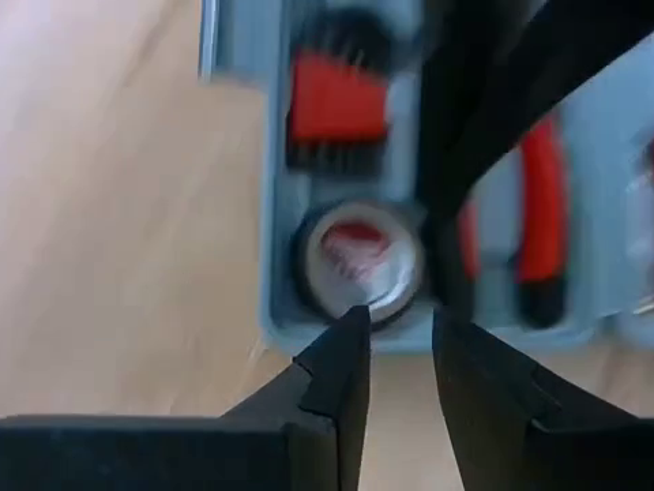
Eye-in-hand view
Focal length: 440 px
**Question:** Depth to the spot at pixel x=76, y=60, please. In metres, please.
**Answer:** Depth: 0.153m.

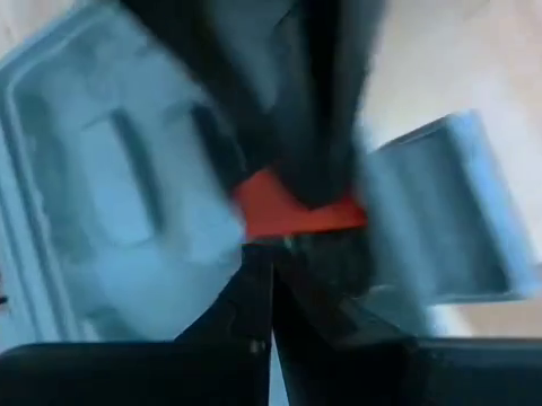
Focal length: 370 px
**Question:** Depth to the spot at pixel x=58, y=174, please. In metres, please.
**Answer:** Depth: 0.149m.

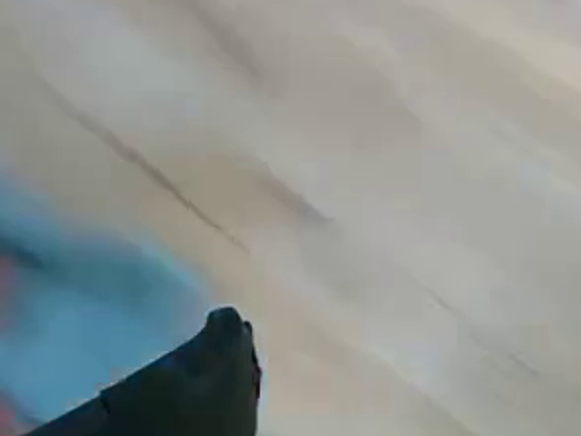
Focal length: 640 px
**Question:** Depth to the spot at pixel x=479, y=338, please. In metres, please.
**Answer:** Depth: 0.210m.

